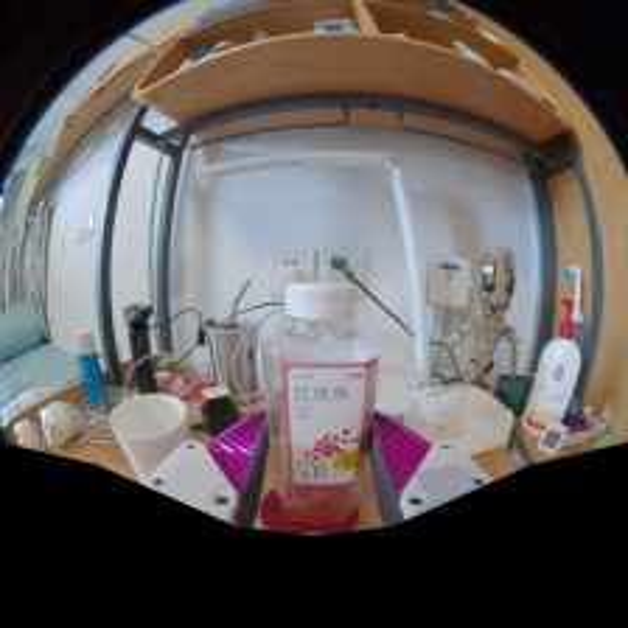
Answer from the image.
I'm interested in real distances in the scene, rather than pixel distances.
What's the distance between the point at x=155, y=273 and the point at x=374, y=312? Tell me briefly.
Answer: Close to 45.3 cm.
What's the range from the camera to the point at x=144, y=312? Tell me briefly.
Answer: Estimated at 30.2 cm.
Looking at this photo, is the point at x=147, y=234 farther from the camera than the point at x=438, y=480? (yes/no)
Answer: yes
